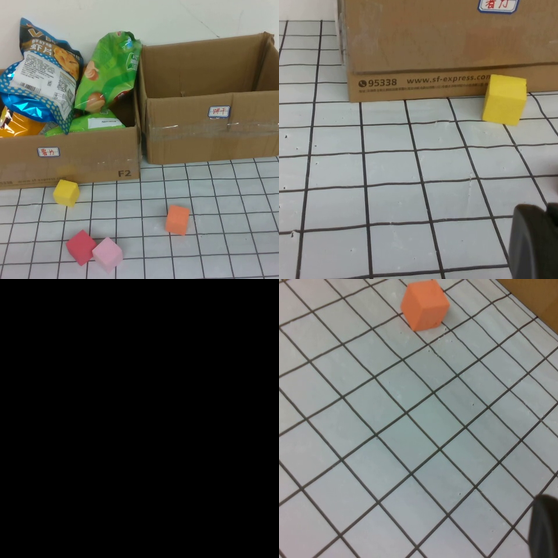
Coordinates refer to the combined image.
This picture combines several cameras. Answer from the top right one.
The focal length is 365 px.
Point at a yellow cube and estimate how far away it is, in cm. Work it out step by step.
Pixel: (504, 98)
Edges: (501, 123), (509, 76)
Span in the image = sqrt((509 - 501)^2 + (123 - 76)^2) = 48 px
True span ≈ 4.9 cm
Depth = focal length * true span / span in the image = 365 * 4.9 / 48 = 37.3 cm
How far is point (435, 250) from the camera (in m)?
0.262
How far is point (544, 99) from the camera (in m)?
0.412
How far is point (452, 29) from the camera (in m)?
0.345
